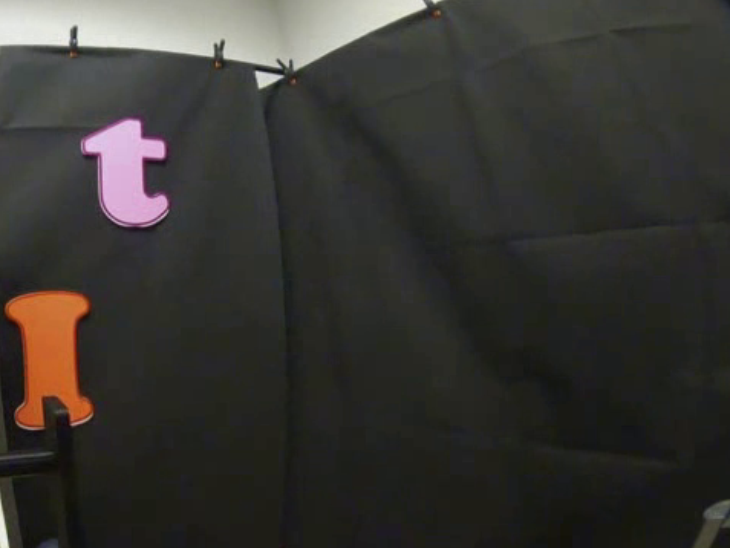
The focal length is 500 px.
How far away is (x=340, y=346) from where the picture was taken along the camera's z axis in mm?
1067

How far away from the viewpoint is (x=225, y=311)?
1.071 meters

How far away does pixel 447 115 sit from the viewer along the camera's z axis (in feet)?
2.994

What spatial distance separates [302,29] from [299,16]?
0.077 m

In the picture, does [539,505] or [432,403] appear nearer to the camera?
[539,505]

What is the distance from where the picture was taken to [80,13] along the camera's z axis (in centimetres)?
114.2

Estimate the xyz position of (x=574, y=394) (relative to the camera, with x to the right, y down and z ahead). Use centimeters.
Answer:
(34.5, 18.2, 72.2)

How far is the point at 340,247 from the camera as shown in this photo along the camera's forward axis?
1.097 m

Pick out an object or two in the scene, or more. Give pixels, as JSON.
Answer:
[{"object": "black bar handle", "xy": [69, 515]}]

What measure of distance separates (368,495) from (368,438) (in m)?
0.137

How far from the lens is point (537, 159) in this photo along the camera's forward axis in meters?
0.792

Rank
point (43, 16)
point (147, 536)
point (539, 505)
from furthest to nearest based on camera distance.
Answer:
point (43, 16)
point (147, 536)
point (539, 505)

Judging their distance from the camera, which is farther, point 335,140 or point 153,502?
point 335,140

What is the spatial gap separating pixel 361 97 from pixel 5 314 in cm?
92.4

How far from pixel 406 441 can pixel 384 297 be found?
0.317m

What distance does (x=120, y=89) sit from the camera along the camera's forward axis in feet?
3.319

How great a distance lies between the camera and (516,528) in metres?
0.732

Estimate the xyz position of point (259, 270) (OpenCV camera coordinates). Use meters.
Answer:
(-0.240, -0.010, 1.133)
